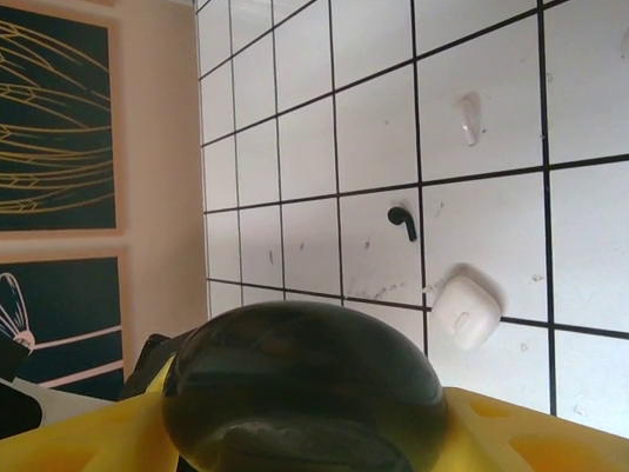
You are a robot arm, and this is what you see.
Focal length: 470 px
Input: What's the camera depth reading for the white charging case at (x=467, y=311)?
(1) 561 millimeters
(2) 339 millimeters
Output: (2)
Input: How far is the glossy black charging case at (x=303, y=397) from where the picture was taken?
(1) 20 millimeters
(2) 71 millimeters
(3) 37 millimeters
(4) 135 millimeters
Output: (2)
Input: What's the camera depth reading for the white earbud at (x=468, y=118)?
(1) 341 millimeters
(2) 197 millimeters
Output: (1)
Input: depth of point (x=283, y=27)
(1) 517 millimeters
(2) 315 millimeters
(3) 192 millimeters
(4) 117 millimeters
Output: (1)
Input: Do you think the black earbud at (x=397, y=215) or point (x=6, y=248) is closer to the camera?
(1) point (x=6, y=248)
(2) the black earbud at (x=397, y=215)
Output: (2)
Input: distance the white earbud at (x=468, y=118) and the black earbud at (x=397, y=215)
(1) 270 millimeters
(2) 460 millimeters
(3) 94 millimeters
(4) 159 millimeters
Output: (3)
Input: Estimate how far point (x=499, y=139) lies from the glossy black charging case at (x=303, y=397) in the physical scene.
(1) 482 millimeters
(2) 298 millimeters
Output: (2)
